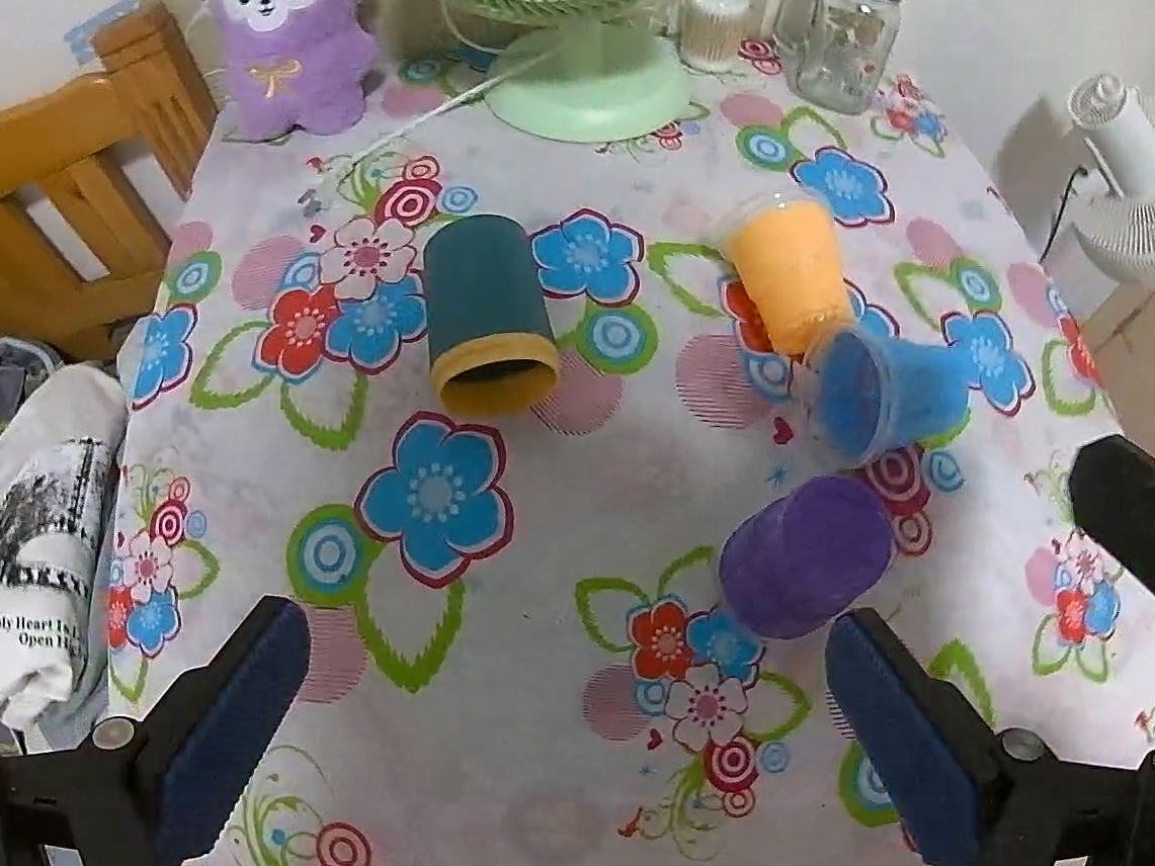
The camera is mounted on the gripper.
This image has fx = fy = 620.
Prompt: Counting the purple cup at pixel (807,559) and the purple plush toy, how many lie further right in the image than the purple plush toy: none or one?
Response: one

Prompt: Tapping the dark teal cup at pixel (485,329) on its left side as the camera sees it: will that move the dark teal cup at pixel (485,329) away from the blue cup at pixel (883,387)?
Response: no

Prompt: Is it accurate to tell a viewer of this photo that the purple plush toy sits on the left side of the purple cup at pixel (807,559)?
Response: yes

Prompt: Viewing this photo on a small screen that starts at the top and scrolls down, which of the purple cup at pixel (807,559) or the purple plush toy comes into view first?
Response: the purple plush toy

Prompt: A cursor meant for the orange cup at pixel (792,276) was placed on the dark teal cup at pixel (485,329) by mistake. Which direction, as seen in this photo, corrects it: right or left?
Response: right

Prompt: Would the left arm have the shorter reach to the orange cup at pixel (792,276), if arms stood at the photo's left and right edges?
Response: no

